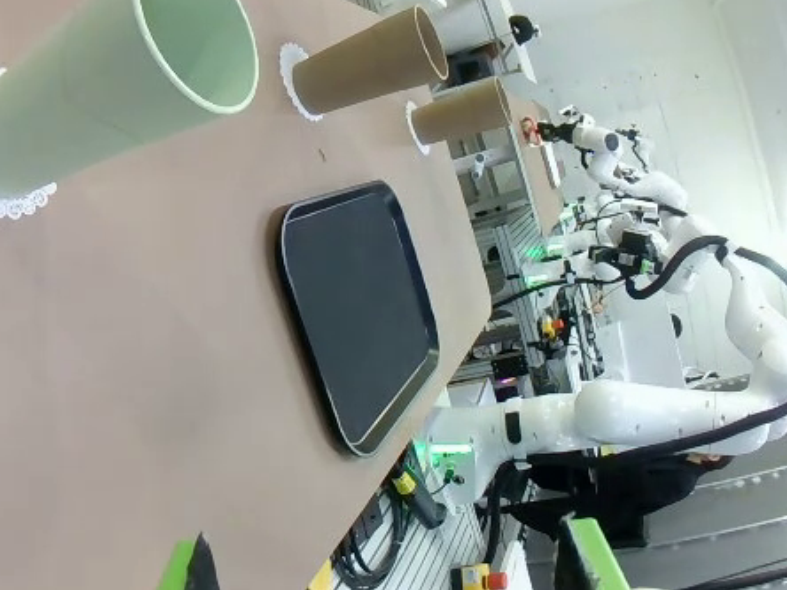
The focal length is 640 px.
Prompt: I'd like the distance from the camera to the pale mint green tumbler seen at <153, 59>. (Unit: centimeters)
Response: about 22.9 centimeters

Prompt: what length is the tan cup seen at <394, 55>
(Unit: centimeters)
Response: about 16.7 centimeters

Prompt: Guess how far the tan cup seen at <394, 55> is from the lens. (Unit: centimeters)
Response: about 61.9 centimeters

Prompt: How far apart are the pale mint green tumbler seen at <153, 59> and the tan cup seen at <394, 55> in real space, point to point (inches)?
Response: about 17.1 inches

